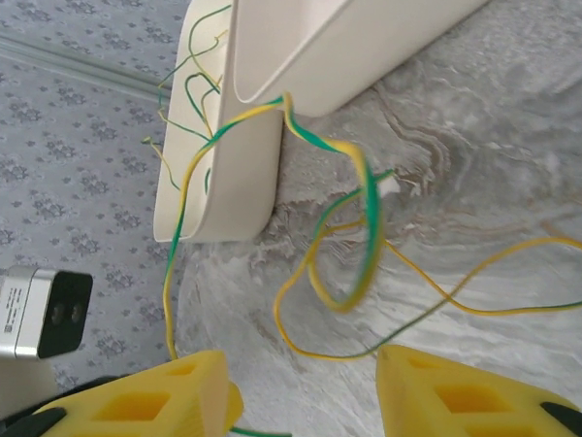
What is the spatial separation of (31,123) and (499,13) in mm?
768

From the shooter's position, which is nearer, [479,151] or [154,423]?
[154,423]

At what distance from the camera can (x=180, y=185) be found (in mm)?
575

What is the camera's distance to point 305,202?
0.35 m

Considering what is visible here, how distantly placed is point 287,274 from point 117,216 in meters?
0.50

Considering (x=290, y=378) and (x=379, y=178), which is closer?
(x=379, y=178)

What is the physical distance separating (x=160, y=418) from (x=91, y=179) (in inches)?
29.82

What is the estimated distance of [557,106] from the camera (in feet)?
0.56

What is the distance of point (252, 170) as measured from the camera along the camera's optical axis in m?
0.37

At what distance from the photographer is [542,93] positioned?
0.18 m

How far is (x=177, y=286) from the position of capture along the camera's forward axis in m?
0.75

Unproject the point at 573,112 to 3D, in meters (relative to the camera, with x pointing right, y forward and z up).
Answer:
(0.124, 0.163, 0.047)

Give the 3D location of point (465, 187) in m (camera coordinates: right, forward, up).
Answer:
(0.095, 0.204, 0.017)

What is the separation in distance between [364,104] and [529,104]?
132 mm

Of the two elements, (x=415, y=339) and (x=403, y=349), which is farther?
(x=415, y=339)

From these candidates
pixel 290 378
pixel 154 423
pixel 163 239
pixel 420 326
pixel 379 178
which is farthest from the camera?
pixel 163 239

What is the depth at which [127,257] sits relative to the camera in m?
0.72

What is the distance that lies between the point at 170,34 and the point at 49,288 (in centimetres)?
65.0

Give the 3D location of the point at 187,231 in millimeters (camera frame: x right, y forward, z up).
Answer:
(-152, 560, -19)

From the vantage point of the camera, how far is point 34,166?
67.8 centimetres

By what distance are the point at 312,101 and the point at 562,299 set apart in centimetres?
20.8

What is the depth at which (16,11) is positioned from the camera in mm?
652

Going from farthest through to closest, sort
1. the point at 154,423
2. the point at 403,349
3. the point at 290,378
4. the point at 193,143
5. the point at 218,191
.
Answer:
the point at 193,143 > the point at 218,191 > the point at 290,378 > the point at 403,349 > the point at 154,423
